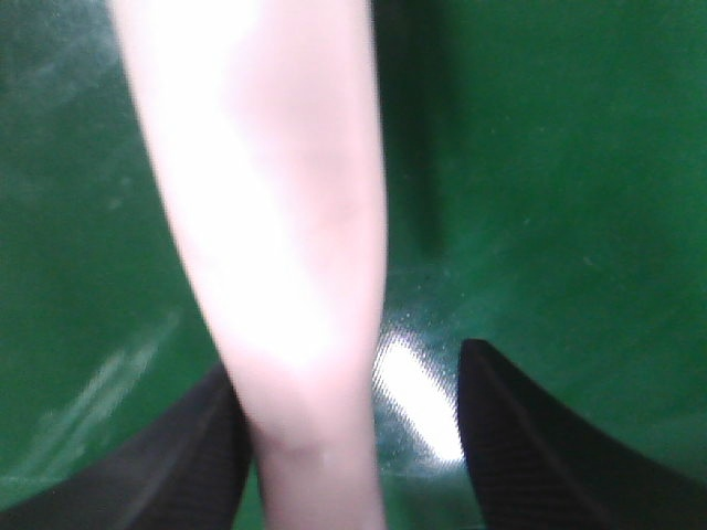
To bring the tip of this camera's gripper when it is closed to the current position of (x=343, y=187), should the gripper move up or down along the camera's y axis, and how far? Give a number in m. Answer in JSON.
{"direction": "up", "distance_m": 0.040}

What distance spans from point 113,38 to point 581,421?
0.445 ft

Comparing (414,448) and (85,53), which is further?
(414,448)

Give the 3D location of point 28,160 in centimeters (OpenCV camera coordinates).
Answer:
(-8.9, -2.3, 15.0)

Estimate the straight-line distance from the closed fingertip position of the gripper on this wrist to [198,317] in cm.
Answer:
6.8

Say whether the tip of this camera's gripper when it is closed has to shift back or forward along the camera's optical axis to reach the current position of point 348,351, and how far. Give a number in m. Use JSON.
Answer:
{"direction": "back", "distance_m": 0.017}

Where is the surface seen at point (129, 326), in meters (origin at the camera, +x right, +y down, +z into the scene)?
(-0.069, 0.025, 0.168)

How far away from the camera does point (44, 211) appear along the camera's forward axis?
0.507 feet

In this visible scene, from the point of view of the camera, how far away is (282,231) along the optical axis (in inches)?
3.50

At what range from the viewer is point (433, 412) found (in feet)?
0.602

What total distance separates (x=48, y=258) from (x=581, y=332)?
0.163 m

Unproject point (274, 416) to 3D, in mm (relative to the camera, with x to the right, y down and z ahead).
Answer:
(-15, 32, 103)

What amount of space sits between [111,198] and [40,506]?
106 millimetres

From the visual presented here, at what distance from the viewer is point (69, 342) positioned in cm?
16.9

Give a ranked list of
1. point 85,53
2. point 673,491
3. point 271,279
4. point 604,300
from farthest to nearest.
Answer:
point 604,300 → point 85,53 → point 271,279 → point 673,491

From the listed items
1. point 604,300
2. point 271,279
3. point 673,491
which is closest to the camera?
point 673,491

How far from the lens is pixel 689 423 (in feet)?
0.619

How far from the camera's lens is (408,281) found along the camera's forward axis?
0.542ft

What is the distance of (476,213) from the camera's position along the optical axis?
6.24 inches

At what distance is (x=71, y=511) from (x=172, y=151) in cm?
5.2

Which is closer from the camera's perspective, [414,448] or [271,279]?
[271,279]

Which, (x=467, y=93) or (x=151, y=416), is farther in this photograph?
(x=151, y=416)

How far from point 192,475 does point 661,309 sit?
0.152m

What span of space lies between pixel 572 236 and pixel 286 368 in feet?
0.337

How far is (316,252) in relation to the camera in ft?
0.305

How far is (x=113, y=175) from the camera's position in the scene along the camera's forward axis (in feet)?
0.498

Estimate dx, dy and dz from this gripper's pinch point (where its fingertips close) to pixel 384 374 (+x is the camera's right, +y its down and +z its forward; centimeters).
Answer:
(1.0, 1.2, 5.7)
